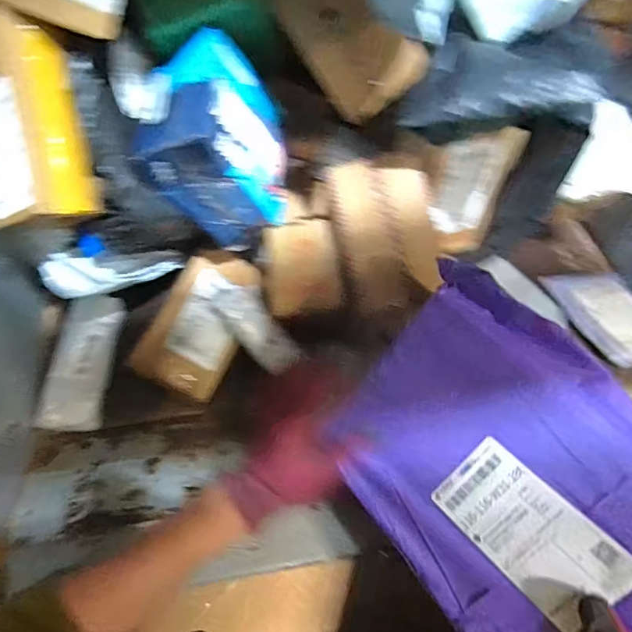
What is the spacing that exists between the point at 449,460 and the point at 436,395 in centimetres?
5.7

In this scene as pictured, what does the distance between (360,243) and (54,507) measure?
47.4 cm

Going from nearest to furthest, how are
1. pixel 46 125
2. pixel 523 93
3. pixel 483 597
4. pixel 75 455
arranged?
pixel 483 597, pixel 46 125, pixel 523 93, pixel 75 455

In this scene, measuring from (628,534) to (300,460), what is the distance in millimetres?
231

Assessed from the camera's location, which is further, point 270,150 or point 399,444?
point 270,150

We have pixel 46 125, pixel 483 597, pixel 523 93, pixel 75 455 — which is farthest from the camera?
pixel 75 455

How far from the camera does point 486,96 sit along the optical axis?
515 millimetres

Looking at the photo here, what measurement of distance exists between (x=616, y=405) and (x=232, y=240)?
429 mm

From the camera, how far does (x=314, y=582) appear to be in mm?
1176

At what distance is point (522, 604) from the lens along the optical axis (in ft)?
1.26

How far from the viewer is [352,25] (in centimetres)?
56.5

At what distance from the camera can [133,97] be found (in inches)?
22.53

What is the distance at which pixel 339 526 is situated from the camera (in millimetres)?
515

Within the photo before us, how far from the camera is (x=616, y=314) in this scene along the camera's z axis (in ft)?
2.78

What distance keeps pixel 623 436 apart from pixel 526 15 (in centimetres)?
40.5

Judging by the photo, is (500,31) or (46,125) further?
(500,31)

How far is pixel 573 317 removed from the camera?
2.800ft

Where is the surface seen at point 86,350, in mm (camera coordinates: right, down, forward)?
(-340, 52, 649)

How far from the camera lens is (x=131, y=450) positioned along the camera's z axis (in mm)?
588

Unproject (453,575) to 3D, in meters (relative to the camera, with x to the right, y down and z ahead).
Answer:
(0.110, 0.217, 0.409)

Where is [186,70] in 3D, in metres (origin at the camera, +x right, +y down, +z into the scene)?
(-0.154, -0.283, 0.545)

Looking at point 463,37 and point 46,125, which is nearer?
point 46,125

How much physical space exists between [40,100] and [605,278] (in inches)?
35.53
